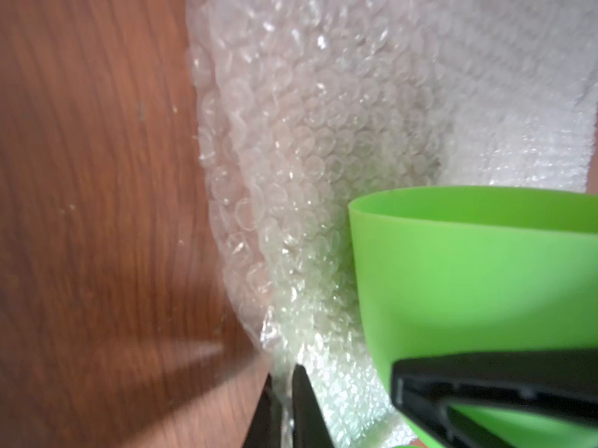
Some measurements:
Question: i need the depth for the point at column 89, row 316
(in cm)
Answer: About 6.8 cm

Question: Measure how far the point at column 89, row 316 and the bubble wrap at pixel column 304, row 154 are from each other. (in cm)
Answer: About 7.8 cm

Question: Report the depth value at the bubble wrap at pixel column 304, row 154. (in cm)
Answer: About 8.6 cm

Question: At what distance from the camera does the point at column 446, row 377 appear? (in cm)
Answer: About 6.8 cm

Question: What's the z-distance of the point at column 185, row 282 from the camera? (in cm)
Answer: About 8.1 cm

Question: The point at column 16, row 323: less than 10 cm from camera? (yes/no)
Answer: Yes

